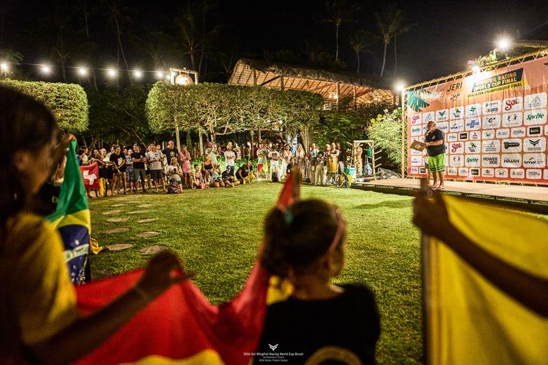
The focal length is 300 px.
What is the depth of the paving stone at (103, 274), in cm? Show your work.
Opposite edges: (91, 277), (113, 272)
Actual span ≈ 28.4 cm
Span in the image = √((113 - 91)² + (277 - 272)²) = 23 px
Distance = focal length · actual span / span in the image = 300 · 28.4 / 23 = 370.4 cm
